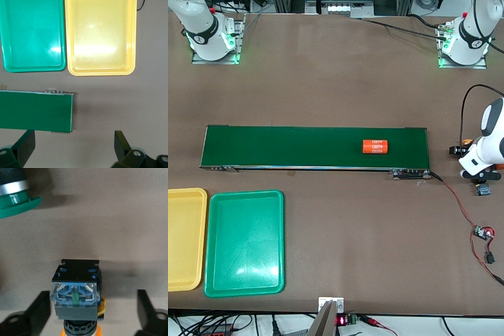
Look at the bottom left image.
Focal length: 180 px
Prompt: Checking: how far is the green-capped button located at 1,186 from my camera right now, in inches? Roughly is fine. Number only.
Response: 4

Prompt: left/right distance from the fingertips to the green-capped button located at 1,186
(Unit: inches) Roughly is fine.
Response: 2 to the left

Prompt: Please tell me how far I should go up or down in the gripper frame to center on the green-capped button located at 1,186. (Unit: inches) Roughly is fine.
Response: 4 up

